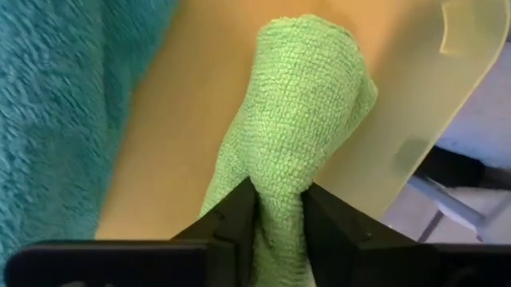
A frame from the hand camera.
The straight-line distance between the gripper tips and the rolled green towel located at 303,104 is 1.6 inches.
